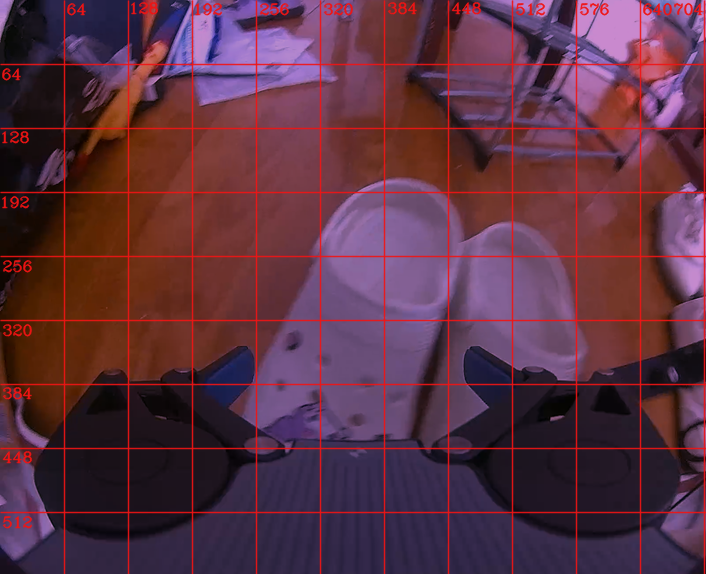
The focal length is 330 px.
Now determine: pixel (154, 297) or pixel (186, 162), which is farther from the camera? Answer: pixel (186, 162)
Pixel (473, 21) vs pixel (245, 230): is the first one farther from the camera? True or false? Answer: True.
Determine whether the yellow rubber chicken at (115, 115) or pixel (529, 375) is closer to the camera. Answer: pixel (529, 375)
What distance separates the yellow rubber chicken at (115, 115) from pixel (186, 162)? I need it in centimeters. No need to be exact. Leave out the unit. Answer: 15
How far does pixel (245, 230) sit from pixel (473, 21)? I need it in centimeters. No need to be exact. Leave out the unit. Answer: 129
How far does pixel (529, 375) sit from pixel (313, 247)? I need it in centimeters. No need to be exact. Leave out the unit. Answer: 24
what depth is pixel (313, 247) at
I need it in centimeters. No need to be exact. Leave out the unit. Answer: 30
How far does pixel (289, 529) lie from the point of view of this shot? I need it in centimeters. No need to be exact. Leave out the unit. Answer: 4
